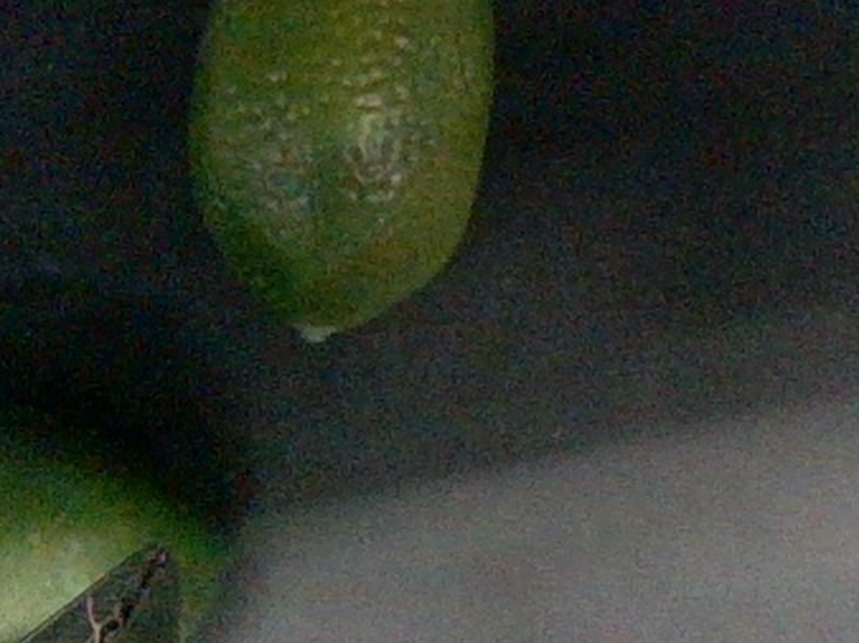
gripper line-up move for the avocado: left: 35 mm; up: 26 mm
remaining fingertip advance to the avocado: 82 mm
